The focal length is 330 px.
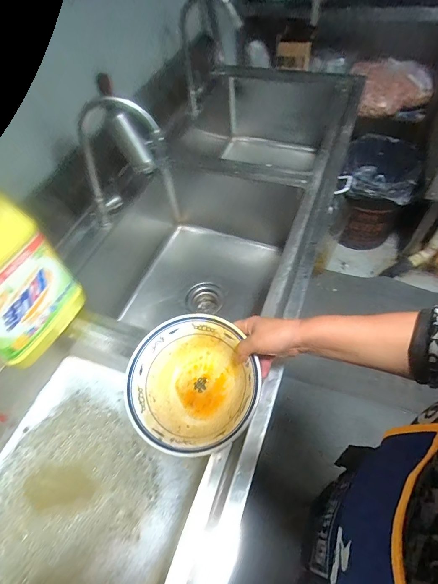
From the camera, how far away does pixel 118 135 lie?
604 mm

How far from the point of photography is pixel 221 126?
1.388 metres

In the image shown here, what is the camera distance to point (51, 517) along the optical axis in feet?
1.885

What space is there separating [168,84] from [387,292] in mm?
1231

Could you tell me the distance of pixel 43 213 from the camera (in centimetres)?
82.0

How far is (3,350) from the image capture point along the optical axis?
0.505m

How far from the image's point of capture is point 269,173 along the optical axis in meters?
0.838

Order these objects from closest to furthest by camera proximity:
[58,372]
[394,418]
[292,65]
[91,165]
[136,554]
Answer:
[136,554] < [91,165] < [58,372] < [394,418] < [292,65]

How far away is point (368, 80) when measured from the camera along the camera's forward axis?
1263 millimetres

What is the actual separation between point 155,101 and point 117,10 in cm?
23.8

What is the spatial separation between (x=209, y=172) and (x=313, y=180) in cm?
26.8

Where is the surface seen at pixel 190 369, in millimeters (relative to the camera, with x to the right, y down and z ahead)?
(-47, 129, 540)

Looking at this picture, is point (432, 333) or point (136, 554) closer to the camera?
point (432, 333)

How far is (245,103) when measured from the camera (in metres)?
1.244

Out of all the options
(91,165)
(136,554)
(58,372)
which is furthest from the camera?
(58,372)

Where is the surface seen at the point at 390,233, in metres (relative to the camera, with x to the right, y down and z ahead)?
(0.809, -0.274, 1.539)

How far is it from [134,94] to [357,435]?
1483mm

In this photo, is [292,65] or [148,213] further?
[292,65]

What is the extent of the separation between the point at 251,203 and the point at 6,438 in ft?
2.553

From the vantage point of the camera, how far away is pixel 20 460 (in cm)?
62.8

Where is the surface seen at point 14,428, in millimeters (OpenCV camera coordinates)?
(-408, 273, 652)

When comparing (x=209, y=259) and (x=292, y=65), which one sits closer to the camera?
(x=209, y=259)

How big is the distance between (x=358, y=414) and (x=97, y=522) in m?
1.040
